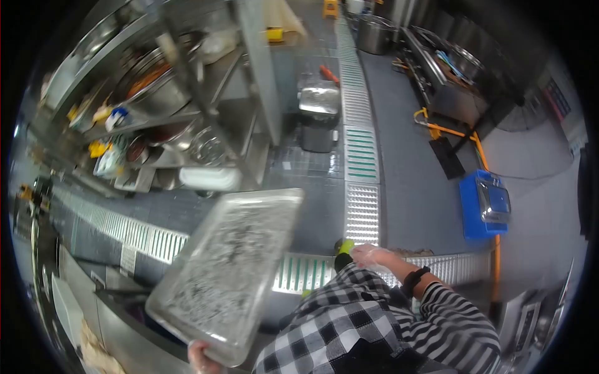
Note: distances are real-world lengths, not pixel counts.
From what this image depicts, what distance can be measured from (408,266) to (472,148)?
5.663 feet

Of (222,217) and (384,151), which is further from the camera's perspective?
(384,151)

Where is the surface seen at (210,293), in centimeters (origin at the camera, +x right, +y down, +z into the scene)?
(-24.7, 28.4, 43.2)

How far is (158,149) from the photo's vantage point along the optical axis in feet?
3.363

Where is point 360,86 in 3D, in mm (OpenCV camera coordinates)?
(605, -1052, 1648)

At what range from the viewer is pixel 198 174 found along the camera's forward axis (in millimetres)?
1017

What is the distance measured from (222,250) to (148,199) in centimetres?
144.9

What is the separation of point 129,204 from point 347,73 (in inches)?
108.21

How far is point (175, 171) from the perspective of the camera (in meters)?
1.414

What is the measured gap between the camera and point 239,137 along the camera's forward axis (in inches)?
53.24

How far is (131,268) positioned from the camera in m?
1.168

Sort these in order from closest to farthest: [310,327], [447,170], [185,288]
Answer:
[310,327]
[185,288]
[447,170]

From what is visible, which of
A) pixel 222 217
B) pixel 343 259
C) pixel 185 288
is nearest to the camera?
pixel 185 288

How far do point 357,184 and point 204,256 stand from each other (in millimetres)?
1191

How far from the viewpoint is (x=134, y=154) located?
871 millimetres

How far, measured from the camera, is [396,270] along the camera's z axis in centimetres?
40.0

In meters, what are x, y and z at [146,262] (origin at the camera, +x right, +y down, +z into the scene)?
(-1.350, 0.625, 1.198)

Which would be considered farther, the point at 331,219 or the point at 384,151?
the point at 384,151

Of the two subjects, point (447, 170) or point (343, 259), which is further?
point (447, 170)

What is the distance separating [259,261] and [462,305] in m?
0.483

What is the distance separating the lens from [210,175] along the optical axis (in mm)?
1022

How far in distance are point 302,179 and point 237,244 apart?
956 millimetres

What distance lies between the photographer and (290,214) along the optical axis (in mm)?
600
